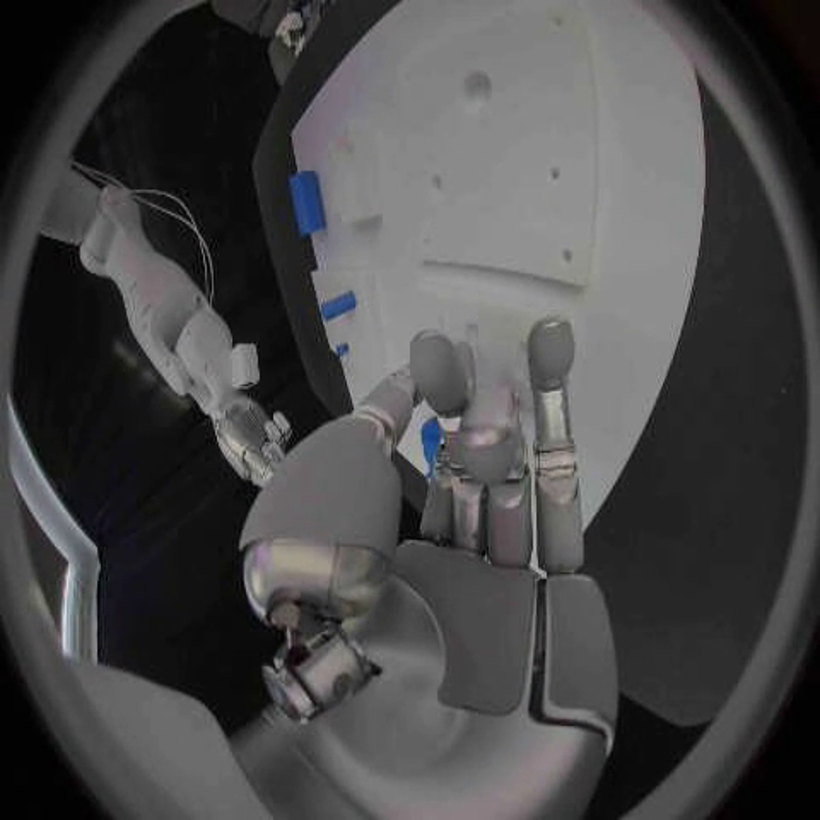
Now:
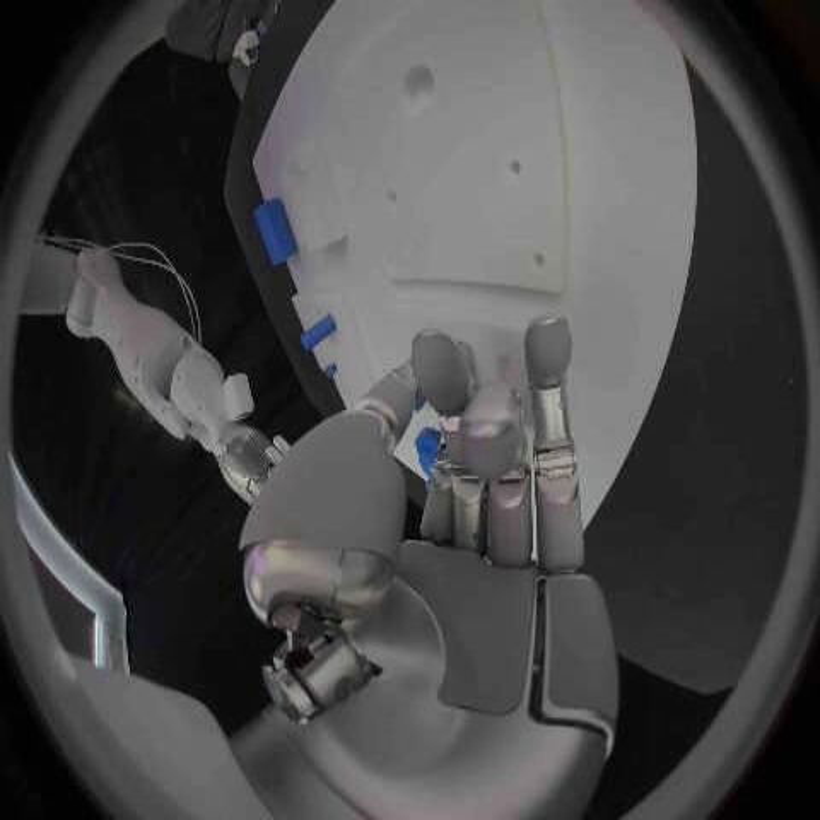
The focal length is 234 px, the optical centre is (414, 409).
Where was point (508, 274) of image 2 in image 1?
[538, 265]
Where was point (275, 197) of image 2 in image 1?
[310, 170]
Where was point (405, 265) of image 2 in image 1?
[439, 248]
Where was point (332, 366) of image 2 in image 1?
[343, 346]
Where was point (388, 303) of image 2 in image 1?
[415, 284]
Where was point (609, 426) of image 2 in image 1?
[616, 422]
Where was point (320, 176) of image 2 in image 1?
[365, 153]
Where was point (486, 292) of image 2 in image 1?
[513, 282]
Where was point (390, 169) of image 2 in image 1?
[438, 157]
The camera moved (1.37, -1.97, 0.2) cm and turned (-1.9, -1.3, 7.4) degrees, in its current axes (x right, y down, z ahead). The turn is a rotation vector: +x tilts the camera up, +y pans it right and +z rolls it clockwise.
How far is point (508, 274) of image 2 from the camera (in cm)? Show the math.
Same point in image 1: (538, 265)
Lens distortion: too large to triangulate
Estimated depth ≈ 9.4 cm
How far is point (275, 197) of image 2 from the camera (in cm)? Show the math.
Same point in image 1: (310, 170)
Lens distortion: too large to triangulate
Estimated depth ≈ 19.9 cm
